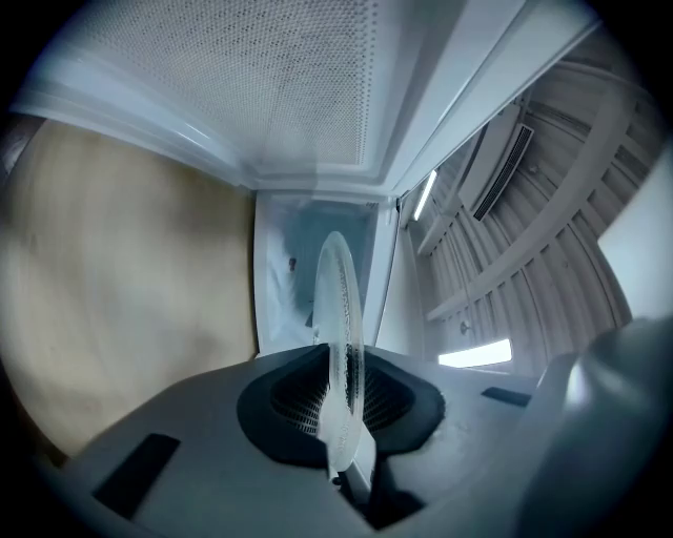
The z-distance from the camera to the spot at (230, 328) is 24.4 cm.
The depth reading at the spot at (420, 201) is 324.3 cm.
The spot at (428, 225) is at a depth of 353.9 cm.
